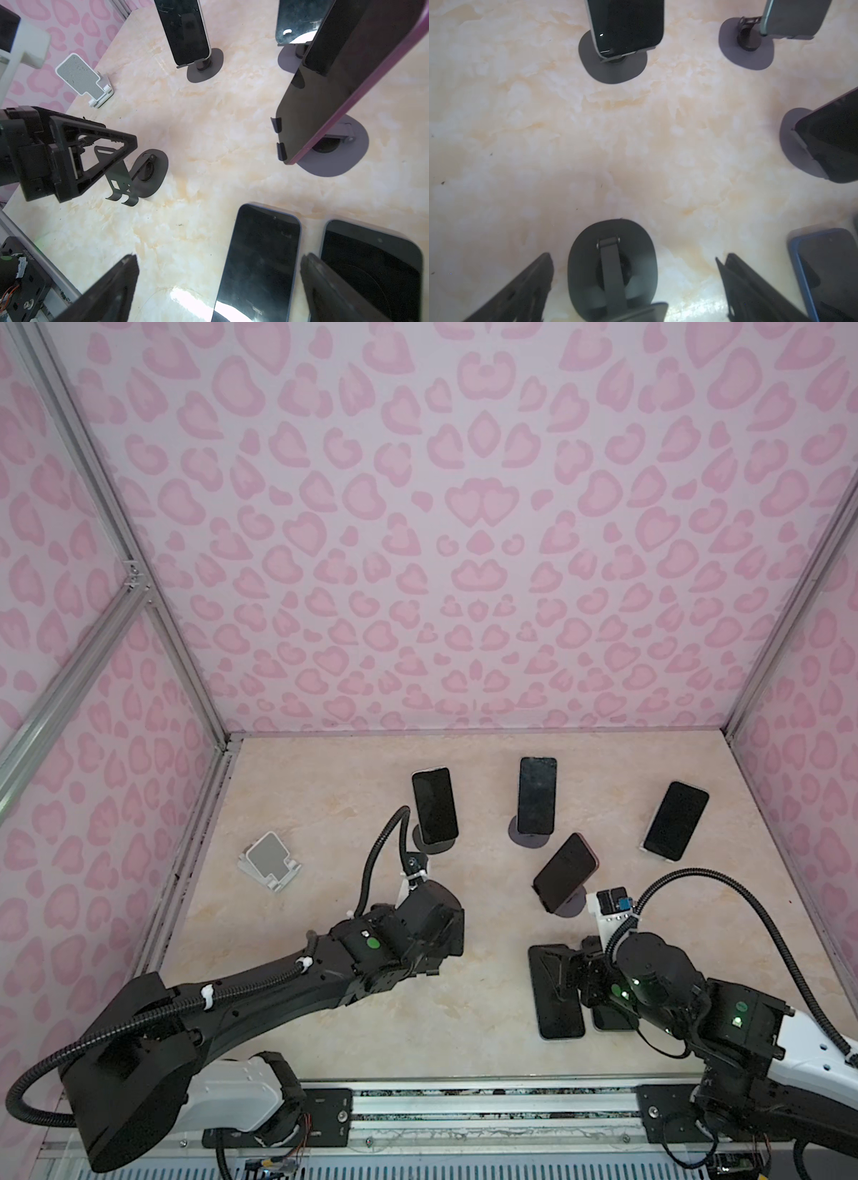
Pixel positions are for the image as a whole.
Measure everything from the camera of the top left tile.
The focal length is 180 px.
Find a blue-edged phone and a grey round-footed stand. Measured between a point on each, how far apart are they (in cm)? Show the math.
Blue-edged phone: pixel (259, 259), depth: about 19.3 cm
Grey round-footed stand: pixel (352, 159), depth: about 20.3 cm
Difference in the image plane: about 14.7 cm
Depth difference = 20.3 - 19.3 = 1.0 cm
Distance = sqrt(difference in the image plane^2 + depth difference^2) = sqrt(14.7^2 + 1.0^2) = 14.7 cm
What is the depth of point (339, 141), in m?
0.212
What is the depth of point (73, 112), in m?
0.521
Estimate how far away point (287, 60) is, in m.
0.292
